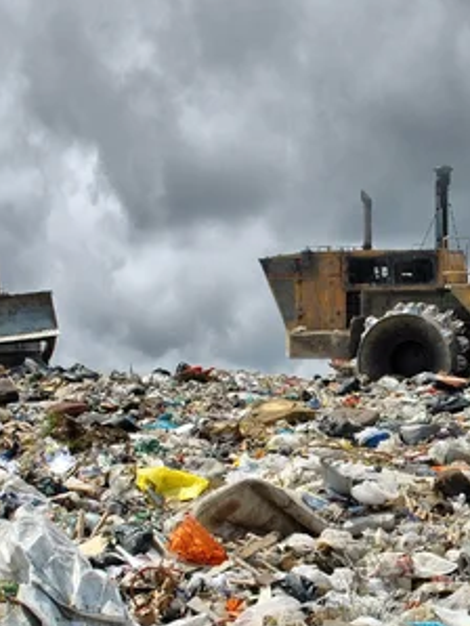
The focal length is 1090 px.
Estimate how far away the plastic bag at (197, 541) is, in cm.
519.1
